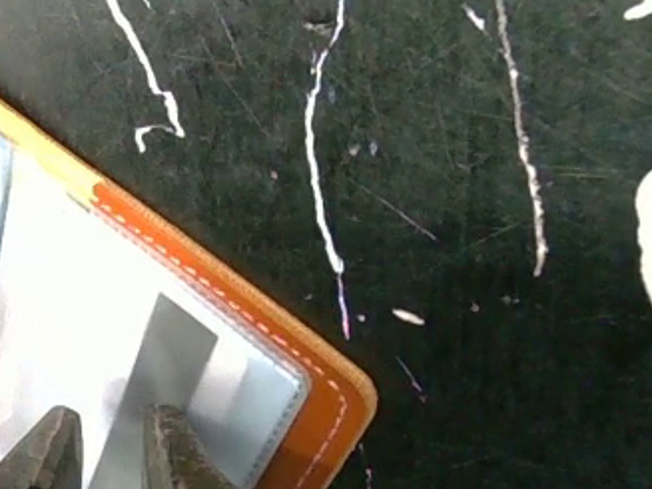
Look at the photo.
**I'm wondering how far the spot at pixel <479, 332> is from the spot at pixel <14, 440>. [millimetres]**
107

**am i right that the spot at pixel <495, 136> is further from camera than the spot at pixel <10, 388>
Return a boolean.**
False

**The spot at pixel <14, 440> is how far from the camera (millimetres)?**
174

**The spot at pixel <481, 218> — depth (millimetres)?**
112

